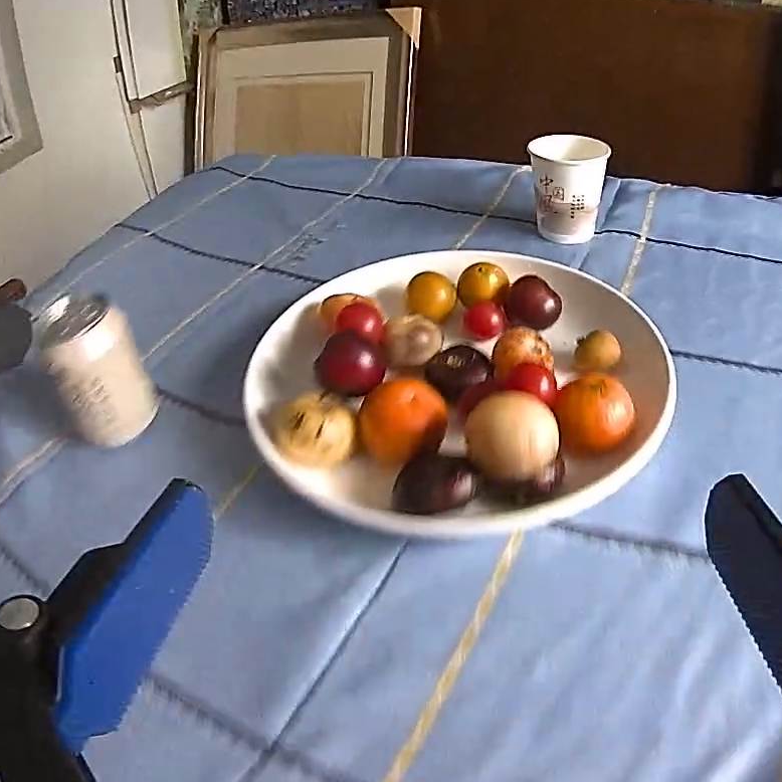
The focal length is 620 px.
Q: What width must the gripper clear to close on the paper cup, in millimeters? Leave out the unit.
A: 59
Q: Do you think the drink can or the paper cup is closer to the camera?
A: drink can
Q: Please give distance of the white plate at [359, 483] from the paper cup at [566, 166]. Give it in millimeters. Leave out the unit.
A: 320
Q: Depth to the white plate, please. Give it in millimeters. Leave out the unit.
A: 318
